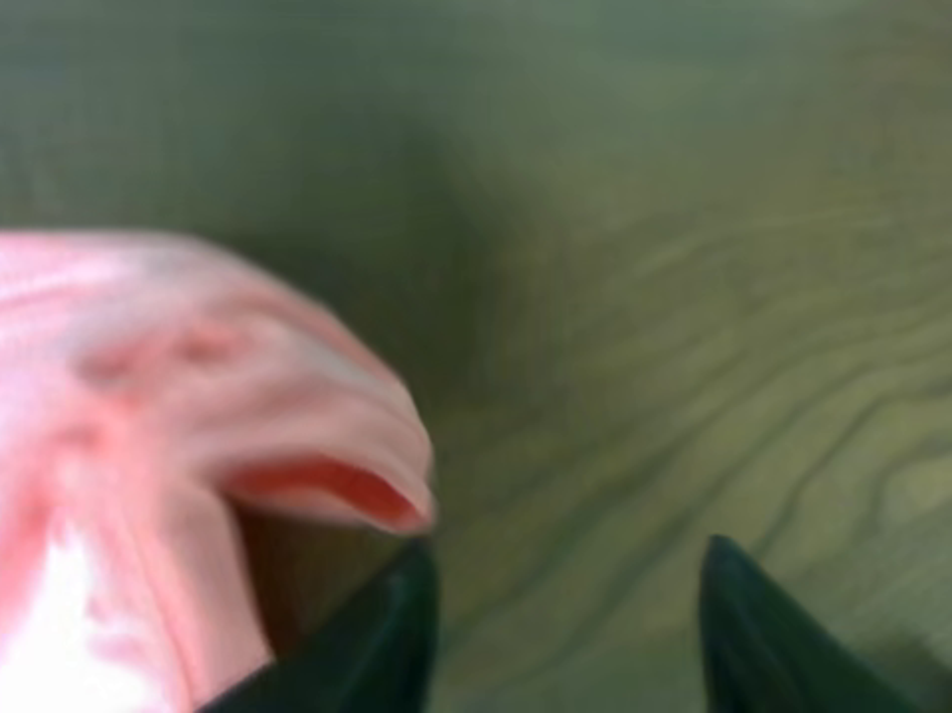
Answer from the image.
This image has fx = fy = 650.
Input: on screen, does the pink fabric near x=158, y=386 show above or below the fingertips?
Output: above
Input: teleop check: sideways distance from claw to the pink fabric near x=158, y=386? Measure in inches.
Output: left: 3.4
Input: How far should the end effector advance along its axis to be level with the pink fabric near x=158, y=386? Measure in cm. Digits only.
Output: 4.8
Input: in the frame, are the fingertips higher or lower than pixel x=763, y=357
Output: lower
